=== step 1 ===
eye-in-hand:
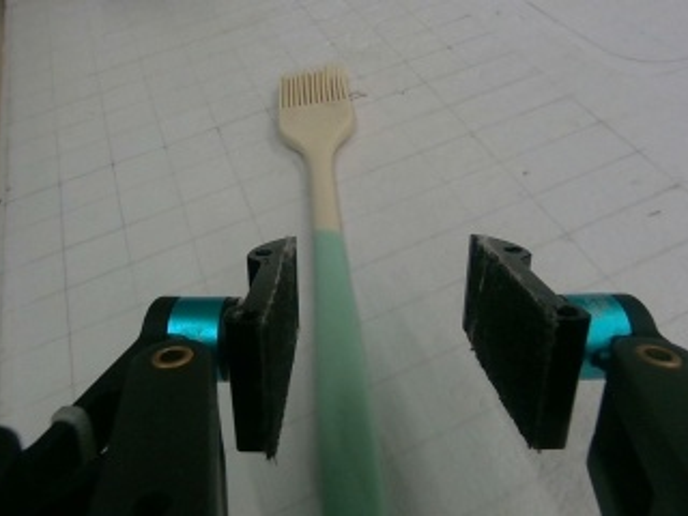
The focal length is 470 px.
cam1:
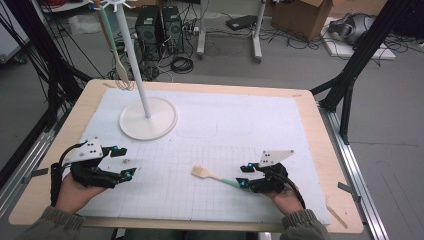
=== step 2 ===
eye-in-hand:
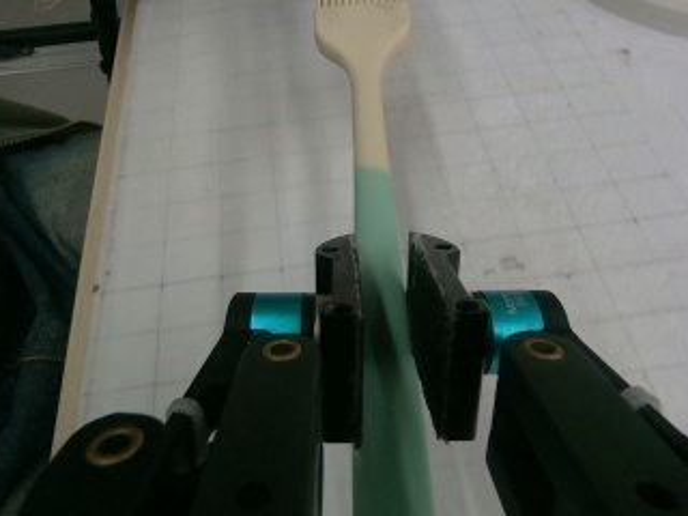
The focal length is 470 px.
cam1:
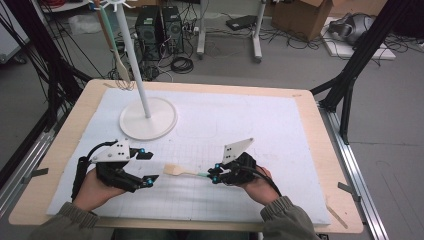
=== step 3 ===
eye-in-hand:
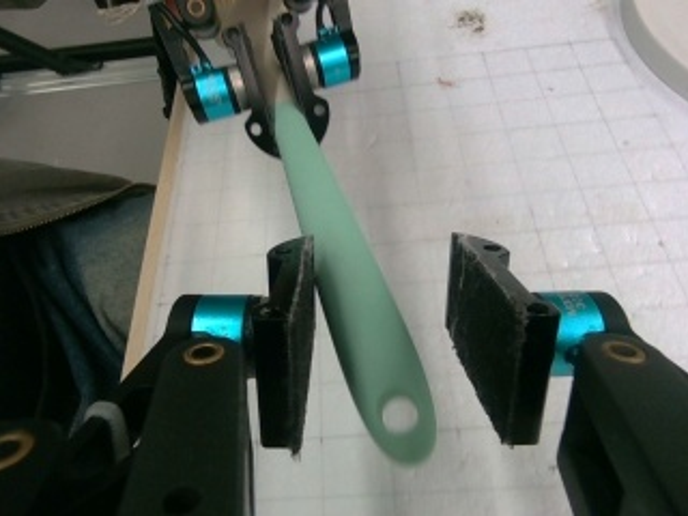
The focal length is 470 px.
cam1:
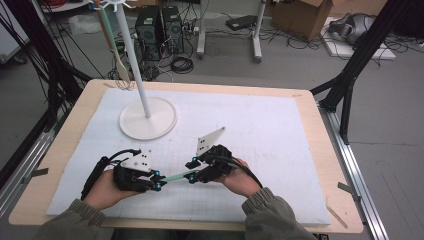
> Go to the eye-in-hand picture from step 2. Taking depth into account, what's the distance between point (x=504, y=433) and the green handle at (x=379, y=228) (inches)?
1.9 inches.
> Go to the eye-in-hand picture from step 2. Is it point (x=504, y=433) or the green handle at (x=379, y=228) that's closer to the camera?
Point (x=504, y=433).
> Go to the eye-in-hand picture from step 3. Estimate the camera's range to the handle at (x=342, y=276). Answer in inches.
3.8 inches.
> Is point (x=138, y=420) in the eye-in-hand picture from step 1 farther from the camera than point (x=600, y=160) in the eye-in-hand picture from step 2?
No.
